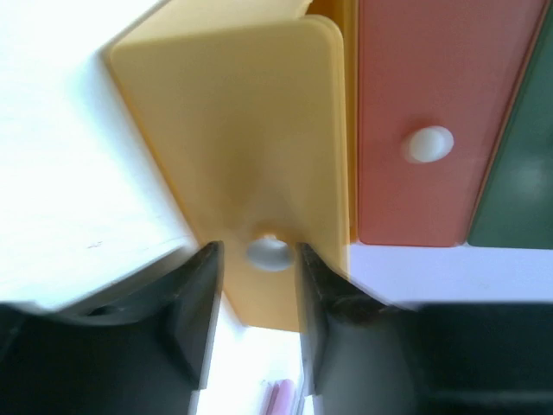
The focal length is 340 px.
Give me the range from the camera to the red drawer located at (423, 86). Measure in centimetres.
16.0
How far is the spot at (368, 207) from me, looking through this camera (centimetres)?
21.8
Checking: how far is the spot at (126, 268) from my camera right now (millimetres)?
115
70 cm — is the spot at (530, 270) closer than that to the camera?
yes
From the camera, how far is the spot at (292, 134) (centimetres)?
11.4
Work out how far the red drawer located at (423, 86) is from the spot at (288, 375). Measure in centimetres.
35.1
